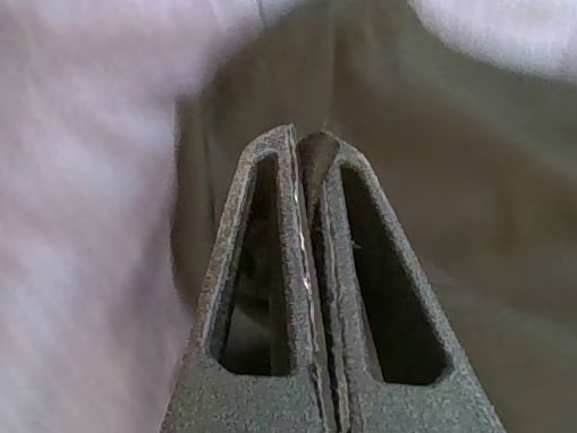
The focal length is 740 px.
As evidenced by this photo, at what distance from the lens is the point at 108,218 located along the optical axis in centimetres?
22.6

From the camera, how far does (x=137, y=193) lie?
23.0 cm

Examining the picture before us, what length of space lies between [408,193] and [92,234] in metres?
0.112

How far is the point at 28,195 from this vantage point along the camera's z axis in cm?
22.9

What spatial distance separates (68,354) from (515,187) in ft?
0.551

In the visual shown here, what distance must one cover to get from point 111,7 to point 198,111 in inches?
2.05

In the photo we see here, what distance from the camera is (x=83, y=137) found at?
234 mm

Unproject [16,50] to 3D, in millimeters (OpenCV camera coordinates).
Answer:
(-95, -58, 248)

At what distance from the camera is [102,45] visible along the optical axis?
0.822ft

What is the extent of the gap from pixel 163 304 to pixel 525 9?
20.6cm

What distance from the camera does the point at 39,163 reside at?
0.760ft

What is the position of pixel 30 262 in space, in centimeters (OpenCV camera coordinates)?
(-8.0, 1.4, 22.2)

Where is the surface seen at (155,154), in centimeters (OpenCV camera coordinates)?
(-4.4, -2.0, 23.8)

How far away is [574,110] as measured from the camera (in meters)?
0.305

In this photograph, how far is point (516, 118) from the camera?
0.291 meters

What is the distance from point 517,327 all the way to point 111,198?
145 millimetres

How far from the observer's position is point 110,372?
0.216 meters

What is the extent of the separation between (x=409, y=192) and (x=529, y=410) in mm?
82
